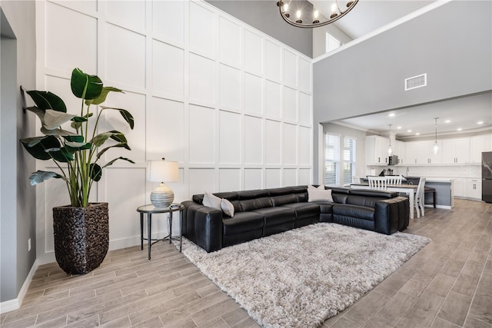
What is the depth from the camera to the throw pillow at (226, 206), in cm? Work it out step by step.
Edge pixels: (221, 199), (234, 215)
Real size parallel to the image plane ≈ 32.5 cm
Size in pixels = √((234 − 221)² + (215 − 199)²) = 21 px
Focal length ≈ 210 px
Depth = focal length × real size ÷ size in pixels = 210 × 32.5 ÷ 21 = 325.0 cm
